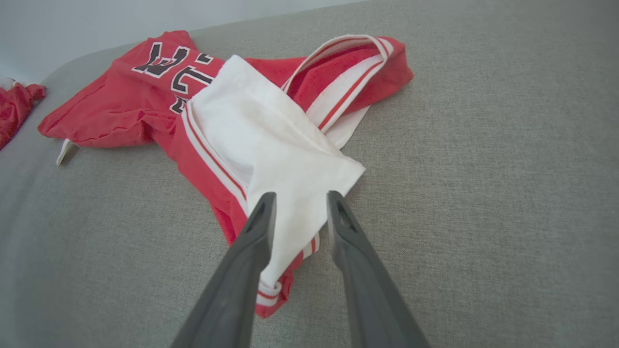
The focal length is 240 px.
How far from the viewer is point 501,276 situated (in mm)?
132

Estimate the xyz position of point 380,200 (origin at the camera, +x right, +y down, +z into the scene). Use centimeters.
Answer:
(4.9, 0.6, 16.6)

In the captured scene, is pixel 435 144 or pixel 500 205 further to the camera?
pixel 435 144

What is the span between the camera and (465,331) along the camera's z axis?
0.126 metres

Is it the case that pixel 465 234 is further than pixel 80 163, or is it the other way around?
pixel 80 163

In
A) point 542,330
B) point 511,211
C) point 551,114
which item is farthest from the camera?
point 551,114

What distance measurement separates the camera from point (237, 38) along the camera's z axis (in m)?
0.327

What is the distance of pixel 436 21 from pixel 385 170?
0.670 ft

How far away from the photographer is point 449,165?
0.166 meters

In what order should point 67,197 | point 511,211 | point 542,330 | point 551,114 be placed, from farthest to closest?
point 67,197
point 551,114
point 511,211
point 542,330

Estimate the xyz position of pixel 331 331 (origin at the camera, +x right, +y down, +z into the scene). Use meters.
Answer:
(0.013, 0.085, 0.142)

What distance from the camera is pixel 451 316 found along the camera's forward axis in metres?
0.130

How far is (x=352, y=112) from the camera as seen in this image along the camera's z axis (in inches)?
7.83

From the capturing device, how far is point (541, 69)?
190 millimetres

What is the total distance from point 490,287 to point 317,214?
0.350 feet

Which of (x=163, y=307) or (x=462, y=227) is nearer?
(x=462, y=227)

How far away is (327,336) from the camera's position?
0.465ft

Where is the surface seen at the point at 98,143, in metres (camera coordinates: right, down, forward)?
(-0.221, -0.050, 0.239)

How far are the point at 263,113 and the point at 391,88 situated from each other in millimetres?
106

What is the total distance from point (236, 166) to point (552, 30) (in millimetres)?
322

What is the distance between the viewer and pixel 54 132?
278mm

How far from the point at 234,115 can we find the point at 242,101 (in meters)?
0.013

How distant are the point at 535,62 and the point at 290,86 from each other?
0.702 feet
